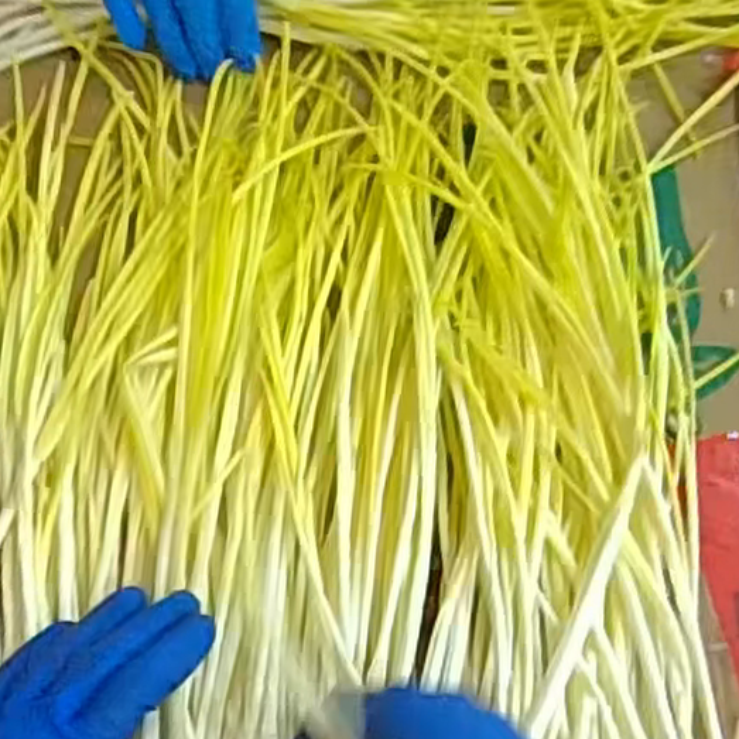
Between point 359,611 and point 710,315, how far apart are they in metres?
0.254

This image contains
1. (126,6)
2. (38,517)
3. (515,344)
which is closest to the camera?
(38,517)

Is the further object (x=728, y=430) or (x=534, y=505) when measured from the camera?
(x=728, y=430)

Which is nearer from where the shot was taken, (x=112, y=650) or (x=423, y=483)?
(x=112, y=650)

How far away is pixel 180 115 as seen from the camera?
57.4 centimetres

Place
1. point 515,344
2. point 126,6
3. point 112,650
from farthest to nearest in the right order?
1. point 126,6
2. point 515,344
3. point 112,650

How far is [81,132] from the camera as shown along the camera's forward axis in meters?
0.565

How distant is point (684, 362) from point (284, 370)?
0.204m

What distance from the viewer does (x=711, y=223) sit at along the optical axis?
0.578 metres

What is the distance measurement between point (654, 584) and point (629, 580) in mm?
12

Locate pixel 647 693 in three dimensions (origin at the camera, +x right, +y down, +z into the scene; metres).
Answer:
(0.118, 0.137, 0.426)

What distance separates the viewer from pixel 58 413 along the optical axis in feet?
1.559

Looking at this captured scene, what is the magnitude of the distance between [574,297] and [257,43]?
22.8cm

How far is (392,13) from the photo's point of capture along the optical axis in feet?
1.933

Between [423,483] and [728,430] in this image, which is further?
[728,430]

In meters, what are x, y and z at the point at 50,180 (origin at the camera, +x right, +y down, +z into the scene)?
(-0.174, -0.102, 0.549)

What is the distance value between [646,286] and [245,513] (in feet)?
0.775

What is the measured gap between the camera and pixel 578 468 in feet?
1.552

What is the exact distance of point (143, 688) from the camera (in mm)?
372

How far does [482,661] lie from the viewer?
42.5 centimetres

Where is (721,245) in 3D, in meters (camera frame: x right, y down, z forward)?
(0.189, -0.065, 0.571)

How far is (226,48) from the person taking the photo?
57.3 centimetres

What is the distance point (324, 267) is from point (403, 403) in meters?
0.094
